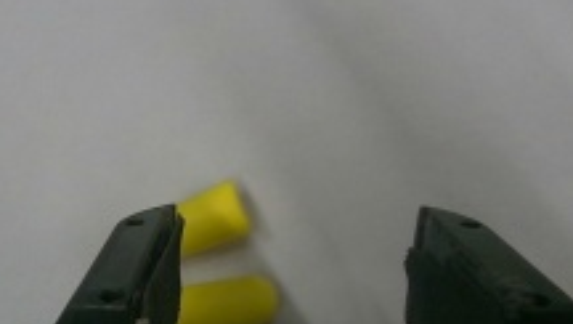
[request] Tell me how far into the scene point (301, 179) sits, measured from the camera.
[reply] Roughly 13 cm.
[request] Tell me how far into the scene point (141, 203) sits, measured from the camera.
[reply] Roughly 13 cm.
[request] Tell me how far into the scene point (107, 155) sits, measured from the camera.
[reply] Roughly 14 cm.
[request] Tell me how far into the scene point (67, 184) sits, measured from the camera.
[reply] Roughly 13 cm.
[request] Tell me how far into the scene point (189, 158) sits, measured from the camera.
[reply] Roughly 14 cm.
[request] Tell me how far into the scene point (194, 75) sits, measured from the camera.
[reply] Roughly 14 cm.
